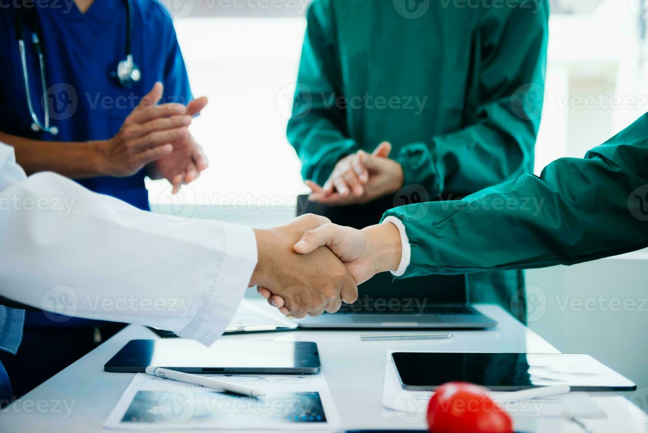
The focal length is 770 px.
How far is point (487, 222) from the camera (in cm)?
101.3
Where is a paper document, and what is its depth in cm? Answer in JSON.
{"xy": [512, 407], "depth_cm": 79.6}
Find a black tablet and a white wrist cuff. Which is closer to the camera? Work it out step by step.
Black tablet: at (506, 371), depth ≈ 87.7 cm
White wrist cuff: at (403, 245), depth ≈ 100.7 cm
Depths: 87.7 < 100.7
Closer: black tablet
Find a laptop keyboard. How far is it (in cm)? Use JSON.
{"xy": [406, 309], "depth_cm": 121.7}
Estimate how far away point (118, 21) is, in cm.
132.2
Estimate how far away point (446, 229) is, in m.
1.011
